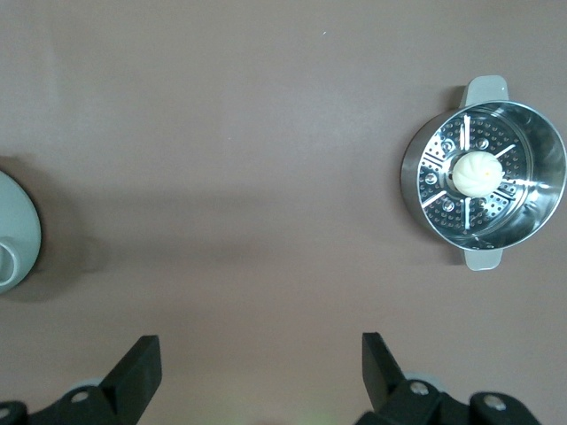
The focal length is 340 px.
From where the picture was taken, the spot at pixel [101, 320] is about 65.1 centimeters away.
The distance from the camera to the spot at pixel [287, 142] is 59.3 centimeters.
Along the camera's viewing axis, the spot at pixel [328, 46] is 56.6 centimeters out.
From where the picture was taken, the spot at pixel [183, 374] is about 67.2 centimeters away.
